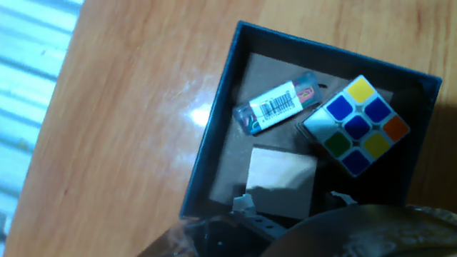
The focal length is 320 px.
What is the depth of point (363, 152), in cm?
22.7
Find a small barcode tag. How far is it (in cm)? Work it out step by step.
Position in the image: (276, 104)
Opposite edges: (256, 115), (296, 95)
Size in pixels = sqrt((296 - 256)**2 + (115 - 95)**2) = 45 px
Real size ~ 3.5 cm
Distance from the camera = focal length * real size / size in pixels = 320 * 3.5 / 45 = 24.9 cm
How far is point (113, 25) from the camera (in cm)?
29.8
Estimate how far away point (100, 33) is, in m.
0.298
